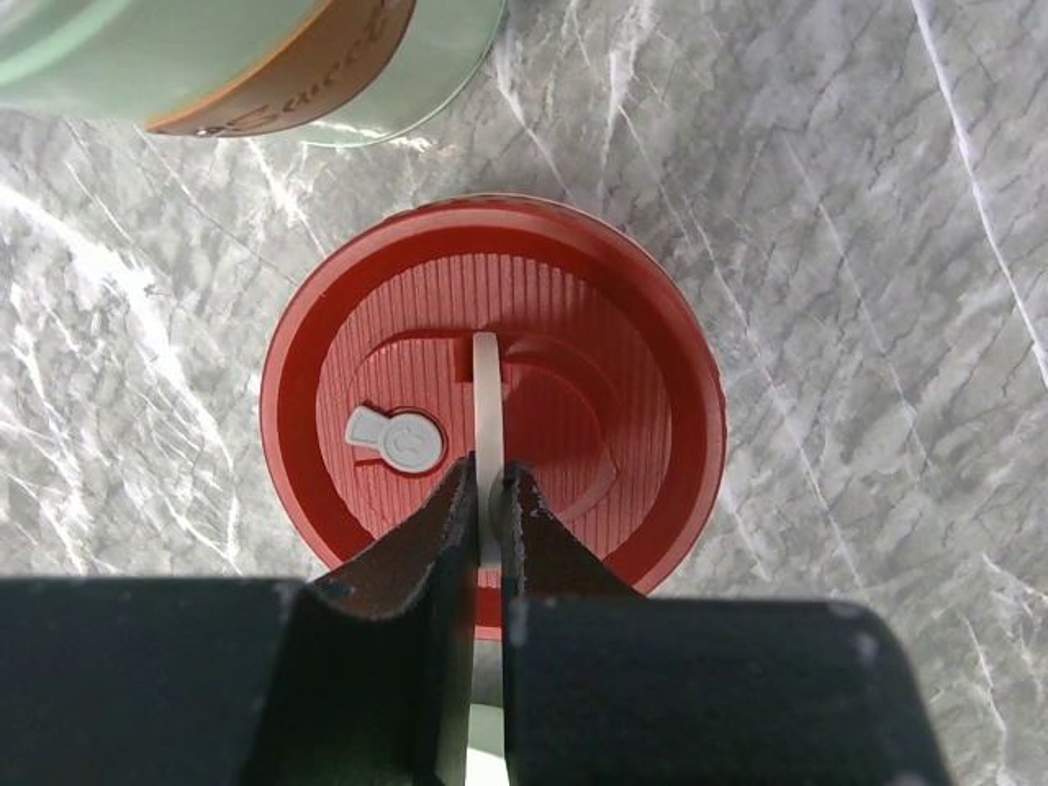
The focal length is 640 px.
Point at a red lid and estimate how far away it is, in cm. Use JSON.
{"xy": [613, 393], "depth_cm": 15.3}
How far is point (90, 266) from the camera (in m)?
0.221
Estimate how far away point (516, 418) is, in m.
0.153
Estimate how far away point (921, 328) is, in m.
0.198
